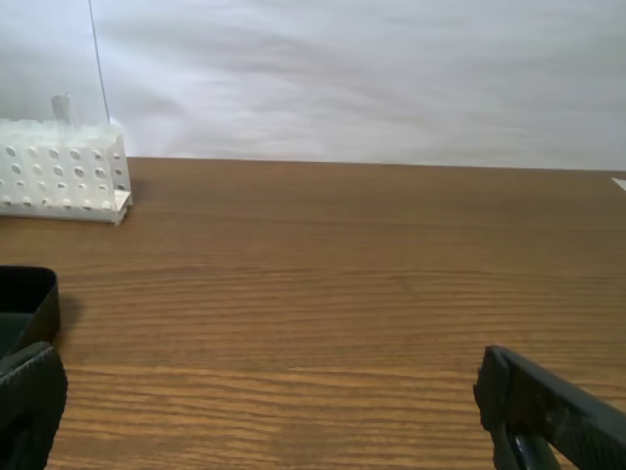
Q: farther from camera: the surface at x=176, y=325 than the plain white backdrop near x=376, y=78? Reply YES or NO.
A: NO.
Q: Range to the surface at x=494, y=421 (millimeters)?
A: 94 millimeters.
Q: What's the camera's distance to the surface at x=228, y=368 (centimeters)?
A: 30.3 centimeters.
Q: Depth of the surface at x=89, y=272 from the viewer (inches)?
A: 14.8 inches.
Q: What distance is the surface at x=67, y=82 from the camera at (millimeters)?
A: 540 millimeters.
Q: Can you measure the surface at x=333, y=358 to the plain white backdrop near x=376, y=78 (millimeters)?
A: 400 millimeters.
